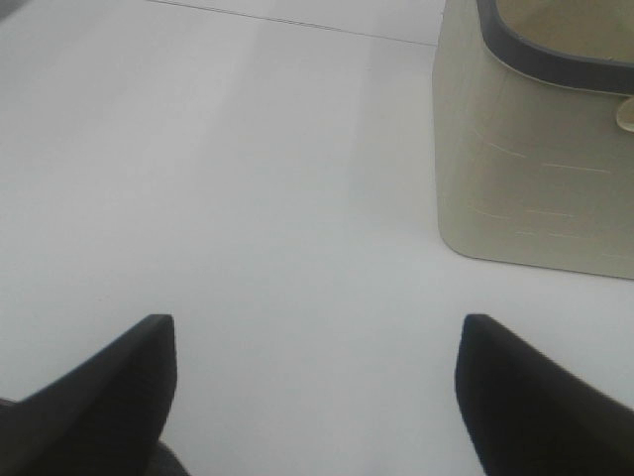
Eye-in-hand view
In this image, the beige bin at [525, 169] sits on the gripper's right.
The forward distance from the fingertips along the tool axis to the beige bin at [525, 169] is 9.3 inches.
